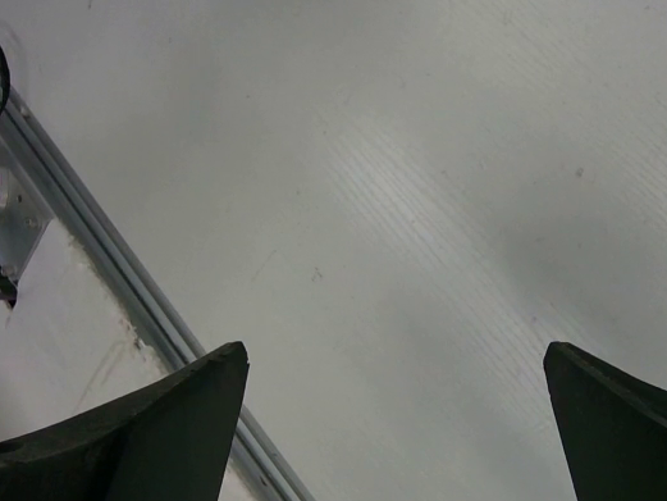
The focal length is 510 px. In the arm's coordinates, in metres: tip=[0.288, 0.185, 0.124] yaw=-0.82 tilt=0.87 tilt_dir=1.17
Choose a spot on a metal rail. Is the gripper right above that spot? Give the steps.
Metal rail: at (106, 264)
Spot straight below the gripper: (505, 304)
Offset right in the image ≈ -0.331 m
Offset up in the image ≈ 0.018 m
Image right, in the arm's axes = (cos(yaw), sin(yaw)) = (cos(-0.82), sin(-0.82)) = (0.682, -0.731)
Image up, in the arm's axes = (-sin(yaw), cos(yaw)) = (0.731, 0.682)
Move = offset right * image right + offset up * image up = -0.331 * (0.682, -0.731) + 0.018 * (0.731, 0.682) = (-0.213, 0.254) m
Goal = tip + move = (0.288, 0.185) + (-0.213, 0.254) = (0.075, 0.439) m
Length of the move = sqrt((-0.213)^2 + 0.254^2) = 0.331 m
Lined up (within 0.02 m)? 0.331 >= 0.02, so no
